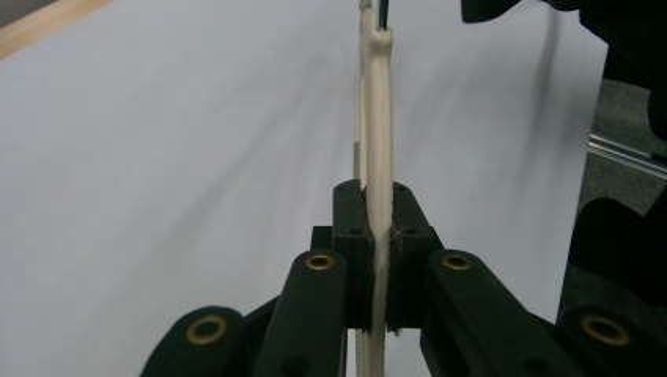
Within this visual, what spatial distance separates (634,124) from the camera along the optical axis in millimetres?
1082

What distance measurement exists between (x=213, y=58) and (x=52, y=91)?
0.458 feet

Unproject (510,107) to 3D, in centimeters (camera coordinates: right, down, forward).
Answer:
(15.4, -7.1, 29.6)

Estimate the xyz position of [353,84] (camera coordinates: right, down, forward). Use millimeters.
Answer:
(17, -95, 311)

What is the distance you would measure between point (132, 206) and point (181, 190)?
0.109ft

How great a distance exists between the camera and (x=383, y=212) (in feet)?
0.285

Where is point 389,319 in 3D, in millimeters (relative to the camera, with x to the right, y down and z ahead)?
(14, 33, 86)

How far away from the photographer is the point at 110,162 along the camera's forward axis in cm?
25.5

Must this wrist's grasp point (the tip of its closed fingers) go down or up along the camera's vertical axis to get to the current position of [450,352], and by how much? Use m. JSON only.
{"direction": "down", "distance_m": 0.025}

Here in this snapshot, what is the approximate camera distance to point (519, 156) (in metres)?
0.266

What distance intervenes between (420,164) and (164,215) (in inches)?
7.36

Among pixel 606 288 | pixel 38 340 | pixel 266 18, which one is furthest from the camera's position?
pixel 266 18

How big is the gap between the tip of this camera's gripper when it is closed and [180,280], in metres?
0.147

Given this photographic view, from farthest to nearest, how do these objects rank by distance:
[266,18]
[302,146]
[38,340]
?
[266,18]
[302,146]
[38,340]

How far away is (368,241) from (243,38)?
0.330 metres

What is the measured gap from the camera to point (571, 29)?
0.364m

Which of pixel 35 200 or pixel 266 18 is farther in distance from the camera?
pixel 266 18

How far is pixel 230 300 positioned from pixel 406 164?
0.509ft

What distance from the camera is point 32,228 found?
0.223 metres

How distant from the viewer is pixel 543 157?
26.5 centimetres

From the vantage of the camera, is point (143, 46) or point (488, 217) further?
point (143, 46)

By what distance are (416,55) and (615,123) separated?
112.8 centimetres

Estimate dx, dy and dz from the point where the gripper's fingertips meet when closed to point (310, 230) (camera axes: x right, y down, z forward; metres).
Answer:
(-0.025, 0.020, 0.114)

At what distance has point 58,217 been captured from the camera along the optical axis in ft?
0.749

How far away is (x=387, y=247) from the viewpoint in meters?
0.087

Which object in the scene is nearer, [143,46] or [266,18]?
[143,46]

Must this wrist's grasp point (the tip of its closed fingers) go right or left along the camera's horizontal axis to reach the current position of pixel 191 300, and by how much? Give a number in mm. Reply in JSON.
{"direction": "left", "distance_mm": 94}
